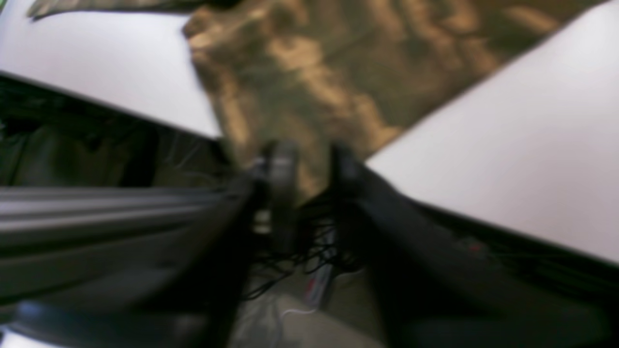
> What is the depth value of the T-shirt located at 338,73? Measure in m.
0.170m from the camera.
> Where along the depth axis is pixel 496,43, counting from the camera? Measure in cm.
Around 13.8cm.
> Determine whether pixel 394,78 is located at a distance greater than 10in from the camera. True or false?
False.
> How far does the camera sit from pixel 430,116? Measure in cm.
It's 14.9cm away.
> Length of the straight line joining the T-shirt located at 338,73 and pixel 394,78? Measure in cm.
About 3.5cm apart.
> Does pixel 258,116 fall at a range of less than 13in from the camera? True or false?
True.
